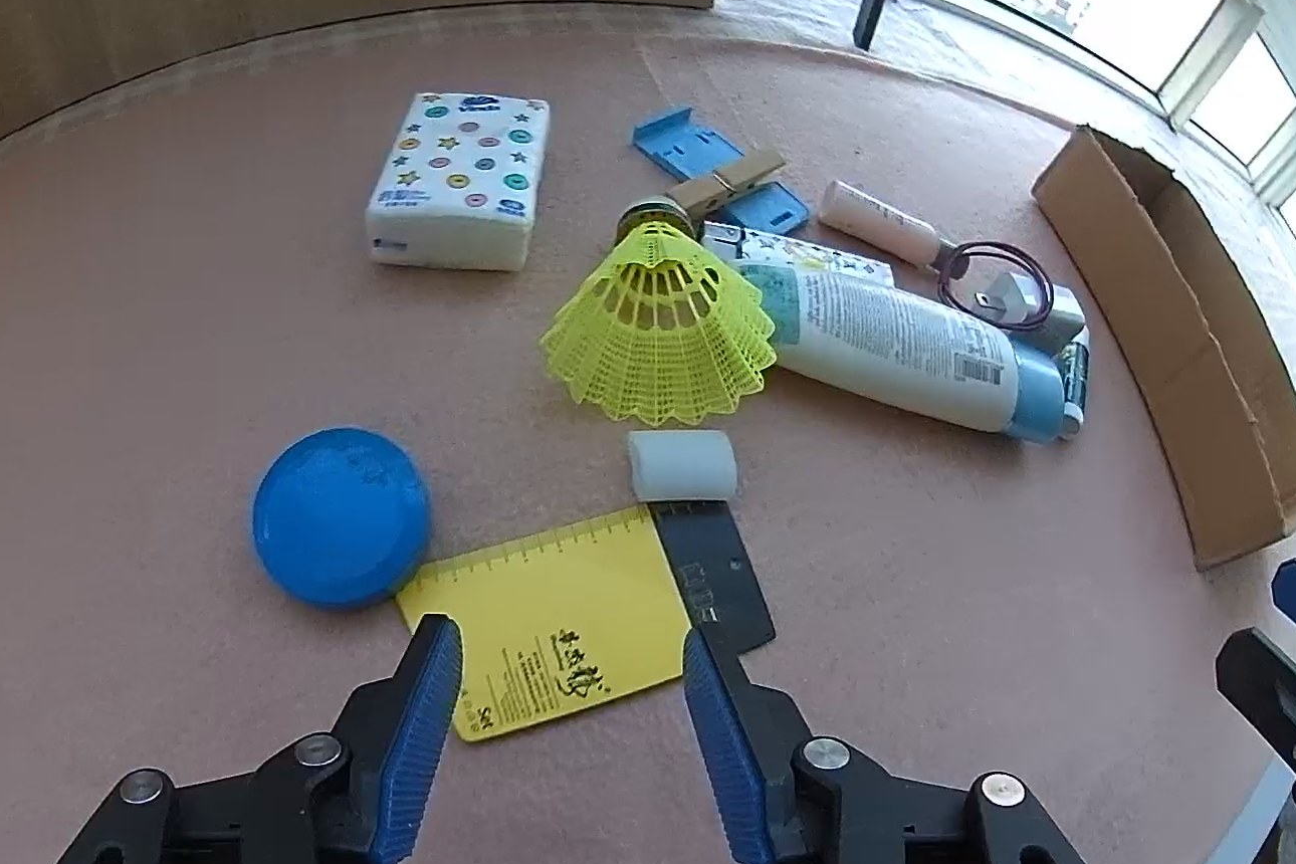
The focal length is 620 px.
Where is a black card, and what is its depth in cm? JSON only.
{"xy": [715, 577], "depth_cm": 17.1}
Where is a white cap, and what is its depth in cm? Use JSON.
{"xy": [682, 468], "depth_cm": 17.0}
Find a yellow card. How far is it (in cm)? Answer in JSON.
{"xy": [558, 618], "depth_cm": 16.2}
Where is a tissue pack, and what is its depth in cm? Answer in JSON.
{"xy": [462, 182], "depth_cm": 18.2}
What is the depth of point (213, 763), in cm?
13.6
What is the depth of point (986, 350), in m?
0.182
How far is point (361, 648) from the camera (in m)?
0.154
